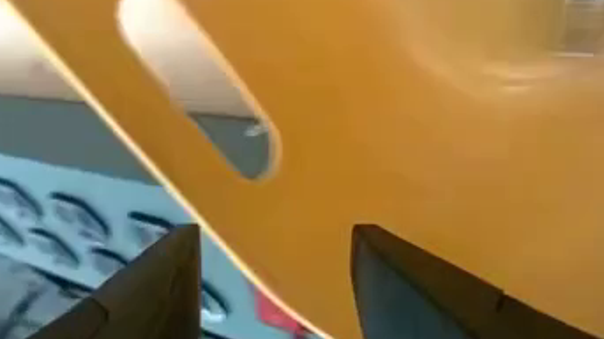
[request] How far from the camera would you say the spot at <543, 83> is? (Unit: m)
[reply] 0.156 m.
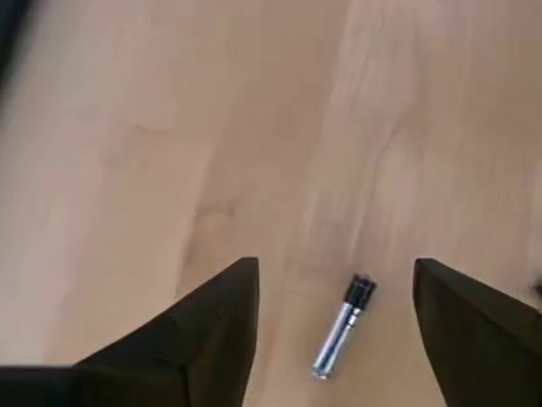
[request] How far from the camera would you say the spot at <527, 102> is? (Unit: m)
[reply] 0.179 m.
